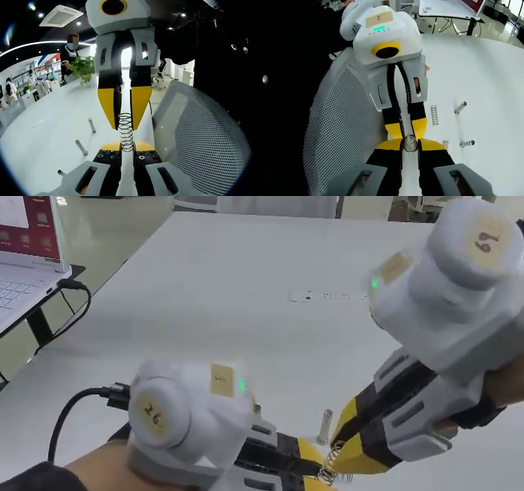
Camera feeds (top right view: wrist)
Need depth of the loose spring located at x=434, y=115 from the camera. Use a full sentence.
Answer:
The camera's distance to the loose spring located at x=434, y=115 comes out to 27.0 cm.
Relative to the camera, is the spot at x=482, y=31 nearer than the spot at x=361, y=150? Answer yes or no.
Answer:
No.
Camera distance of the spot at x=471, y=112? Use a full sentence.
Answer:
The range from the camera to the spot at x=471, y=112 is 24.8 cm.
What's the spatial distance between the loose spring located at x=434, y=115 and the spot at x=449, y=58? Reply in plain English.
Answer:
Straight-line distance, the loose spring located at x=434, y=115 to the spot at x=449, y=58: 23.8 cm.
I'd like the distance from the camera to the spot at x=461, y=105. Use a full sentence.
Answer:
The spot at x=461, y=105 lies at roughly 21.8 cm from the camera.
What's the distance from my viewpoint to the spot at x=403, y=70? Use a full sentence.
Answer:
Measured from the camera, the spot at x=403, y=70 is 14.0 cm away.
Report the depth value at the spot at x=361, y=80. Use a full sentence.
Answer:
The estimated depth of the spot at x=361, y=80 from the camera is 27.3 cm.
